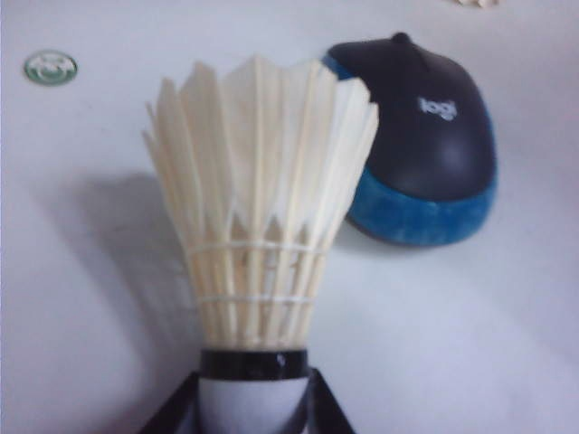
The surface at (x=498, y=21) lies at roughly 22 cm from the camera.
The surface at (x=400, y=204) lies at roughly 12 cm from the camera.
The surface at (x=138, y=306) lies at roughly 11 cm from the camera.
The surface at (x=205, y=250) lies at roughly 9 cm from the camera.
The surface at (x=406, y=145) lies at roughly 12 cm from the camera.
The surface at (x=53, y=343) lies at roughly 10 cm from the camera.
